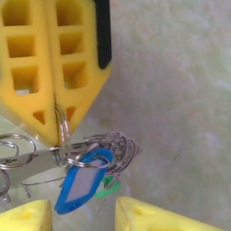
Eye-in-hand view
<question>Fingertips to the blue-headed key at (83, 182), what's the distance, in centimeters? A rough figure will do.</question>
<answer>Approximately 3 centimeters</answer>
